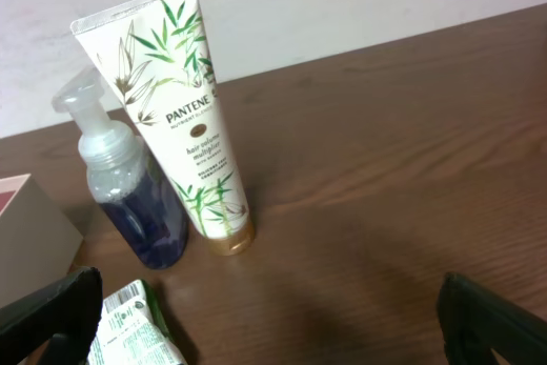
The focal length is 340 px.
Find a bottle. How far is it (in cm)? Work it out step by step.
Position in the image: (129, 186)
Opposite edges: (64, 86), (177, 260)
Apparent span = sqrt((177 - 64)^2 + (260 - 86)^2) = 207 px
True span: about 16.8 cm
Depth = focal length * true span / apparent span = 340 * 16.8 / 207 = 27.6 cm
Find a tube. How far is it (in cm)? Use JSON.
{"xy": [141, 39], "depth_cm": 19.8}
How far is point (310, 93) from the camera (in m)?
0.51
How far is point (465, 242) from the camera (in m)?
0.27
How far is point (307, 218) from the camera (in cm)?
32.1
